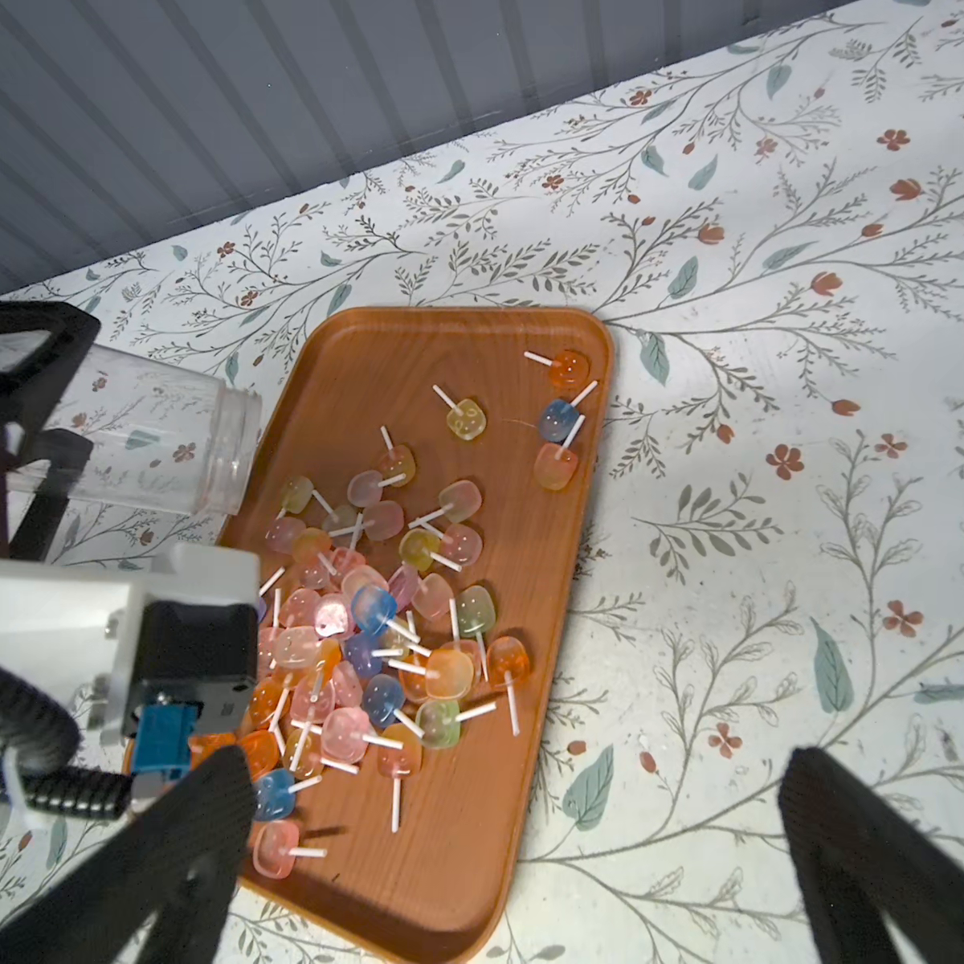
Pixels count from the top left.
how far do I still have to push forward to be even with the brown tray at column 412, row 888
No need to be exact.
3 inches.

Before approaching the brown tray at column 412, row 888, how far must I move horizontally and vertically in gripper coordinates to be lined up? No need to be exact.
Left: 2 inches, down: 7 inches.

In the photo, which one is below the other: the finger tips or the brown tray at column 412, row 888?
The brown tray at column 412, row 888.

